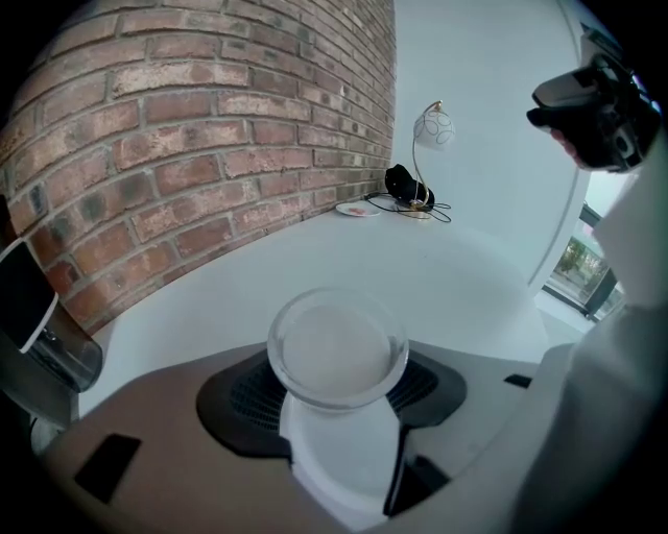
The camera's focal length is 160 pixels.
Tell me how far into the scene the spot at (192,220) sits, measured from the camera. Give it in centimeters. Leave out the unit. 21.4
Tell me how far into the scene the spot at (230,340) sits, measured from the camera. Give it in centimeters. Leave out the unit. 14.8
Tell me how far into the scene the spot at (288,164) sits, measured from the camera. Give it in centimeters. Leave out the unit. 33.0
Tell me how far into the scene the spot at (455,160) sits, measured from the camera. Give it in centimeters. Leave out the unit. 60.8
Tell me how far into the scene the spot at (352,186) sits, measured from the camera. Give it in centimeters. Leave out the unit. 58.8
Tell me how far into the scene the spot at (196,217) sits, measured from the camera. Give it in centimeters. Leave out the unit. 21.9
